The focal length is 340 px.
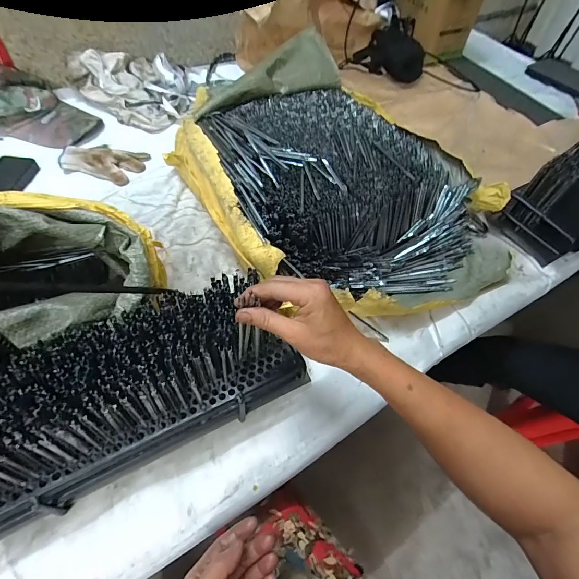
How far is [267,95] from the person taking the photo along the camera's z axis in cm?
73.2

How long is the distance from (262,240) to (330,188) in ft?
0.557

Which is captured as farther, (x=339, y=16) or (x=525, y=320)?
(x=525, y=320)

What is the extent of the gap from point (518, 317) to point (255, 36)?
51.28 inches

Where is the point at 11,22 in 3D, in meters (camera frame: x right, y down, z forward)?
(-0.645, -0.621, 0.793)

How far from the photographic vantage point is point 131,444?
0.373m

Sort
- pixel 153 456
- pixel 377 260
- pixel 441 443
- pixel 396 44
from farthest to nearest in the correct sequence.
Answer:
pixel 396 44 > pixel 377 260 > pixel 153 456 > pixel 441 443

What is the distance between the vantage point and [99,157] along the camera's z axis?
0.738 metres

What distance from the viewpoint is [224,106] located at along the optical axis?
0.653 metres

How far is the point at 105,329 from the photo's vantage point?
36.4 centimetres

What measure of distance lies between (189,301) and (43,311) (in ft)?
0.603

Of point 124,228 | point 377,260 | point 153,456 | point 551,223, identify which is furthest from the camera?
point 551,223

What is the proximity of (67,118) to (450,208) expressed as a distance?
89.5 centimetres

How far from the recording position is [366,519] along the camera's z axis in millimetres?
898

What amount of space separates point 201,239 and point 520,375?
74.0cm

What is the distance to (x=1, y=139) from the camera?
2.620 feet

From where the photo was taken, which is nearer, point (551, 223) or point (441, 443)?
point (441, 443)

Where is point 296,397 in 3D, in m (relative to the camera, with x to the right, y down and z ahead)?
(0.009, 0.153, 0.485)

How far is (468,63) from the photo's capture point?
1.172m

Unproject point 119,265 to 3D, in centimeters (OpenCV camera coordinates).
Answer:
(-24.5, -3.5, 49.2)

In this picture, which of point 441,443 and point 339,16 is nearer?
point 441,443

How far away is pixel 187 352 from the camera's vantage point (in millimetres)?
356

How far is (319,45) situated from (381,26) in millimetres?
573
